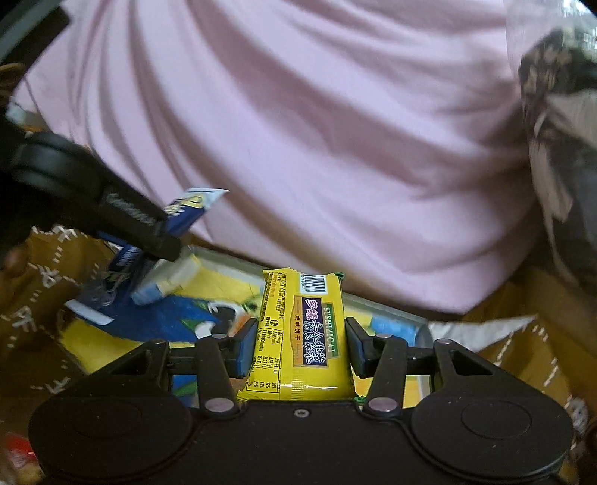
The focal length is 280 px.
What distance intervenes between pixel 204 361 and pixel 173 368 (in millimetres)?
15

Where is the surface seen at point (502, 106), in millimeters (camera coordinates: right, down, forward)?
(366, -277, 355)

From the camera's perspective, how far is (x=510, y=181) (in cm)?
37.5

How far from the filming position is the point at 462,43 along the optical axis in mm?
329

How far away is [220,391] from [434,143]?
399 mm

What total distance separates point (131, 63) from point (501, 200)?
0.656 m

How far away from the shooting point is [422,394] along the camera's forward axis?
0.252 m

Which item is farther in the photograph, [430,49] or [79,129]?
[79,129]

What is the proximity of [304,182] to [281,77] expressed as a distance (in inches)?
6.03

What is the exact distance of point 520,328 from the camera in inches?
9.14

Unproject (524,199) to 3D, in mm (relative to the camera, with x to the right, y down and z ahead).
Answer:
(387, -101, 363)

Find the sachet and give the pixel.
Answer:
[127,260]

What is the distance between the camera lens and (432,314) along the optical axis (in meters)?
0.379

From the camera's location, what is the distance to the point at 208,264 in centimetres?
38.3

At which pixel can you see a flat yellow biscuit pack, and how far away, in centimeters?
[302, 336], 12.8 centimeters

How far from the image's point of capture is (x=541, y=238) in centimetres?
37.5

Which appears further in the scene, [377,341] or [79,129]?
[79,129]

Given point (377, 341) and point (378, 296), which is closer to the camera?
point (377, 341)

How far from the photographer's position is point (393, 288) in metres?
0.359
